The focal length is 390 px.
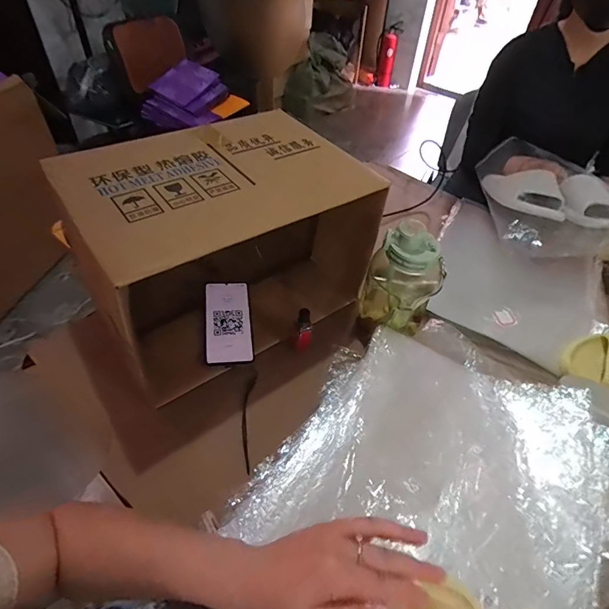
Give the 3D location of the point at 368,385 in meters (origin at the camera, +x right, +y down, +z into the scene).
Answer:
(0.085, 0.107, 0.519)

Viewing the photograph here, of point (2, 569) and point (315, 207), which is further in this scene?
point (315, 207)

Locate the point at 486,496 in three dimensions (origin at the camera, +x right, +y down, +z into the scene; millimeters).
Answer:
(213, 224, 460)

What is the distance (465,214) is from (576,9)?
49.2 cm

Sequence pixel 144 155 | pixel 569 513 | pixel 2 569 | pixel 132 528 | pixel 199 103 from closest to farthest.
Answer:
pixel 2 569 < pixel 132 528 < pixel 569 513 < pixel 144 155 < pixel 199 103

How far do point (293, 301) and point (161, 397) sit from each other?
0.30 m

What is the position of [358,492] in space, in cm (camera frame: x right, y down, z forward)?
(6.0, 20.9, 43.7)

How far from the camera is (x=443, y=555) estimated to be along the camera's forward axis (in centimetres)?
41.8

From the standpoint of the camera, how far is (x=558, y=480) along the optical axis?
46.7 cm

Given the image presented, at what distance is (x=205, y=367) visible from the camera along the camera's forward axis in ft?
1.97

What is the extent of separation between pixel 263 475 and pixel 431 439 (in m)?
0.22

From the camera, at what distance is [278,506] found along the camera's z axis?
44.7 centimetres

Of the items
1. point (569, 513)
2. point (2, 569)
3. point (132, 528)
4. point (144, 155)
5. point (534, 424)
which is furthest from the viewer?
point (144, 155)

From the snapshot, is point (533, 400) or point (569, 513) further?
point (533, 400)

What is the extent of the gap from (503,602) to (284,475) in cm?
25.6

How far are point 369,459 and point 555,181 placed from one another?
0.72 m

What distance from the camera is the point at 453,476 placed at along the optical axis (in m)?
0.47

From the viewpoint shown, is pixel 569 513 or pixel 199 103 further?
pixel 199 103

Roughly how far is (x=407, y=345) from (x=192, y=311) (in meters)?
0.34

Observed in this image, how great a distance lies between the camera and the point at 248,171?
21.48 inches

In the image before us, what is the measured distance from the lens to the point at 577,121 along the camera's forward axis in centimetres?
99.0

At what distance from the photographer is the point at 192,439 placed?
53.9 centimetres

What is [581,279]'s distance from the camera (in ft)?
2.49
